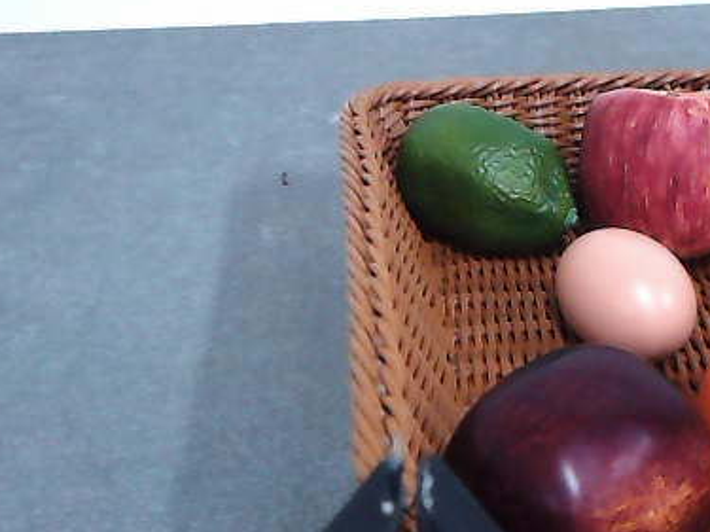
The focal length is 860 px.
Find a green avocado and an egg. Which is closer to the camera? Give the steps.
Green avocado: pixel (487, 177), depth ≈ 34.6 cm
Egg: pixel (625, 292), depth ≈ 28.8 cm
Depths: 28.8 < 34.6
Answer: egg
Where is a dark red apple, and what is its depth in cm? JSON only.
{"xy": [593, 462], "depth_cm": 19.6}
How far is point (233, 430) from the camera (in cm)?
30.2
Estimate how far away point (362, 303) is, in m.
0.254
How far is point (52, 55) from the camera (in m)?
0.641
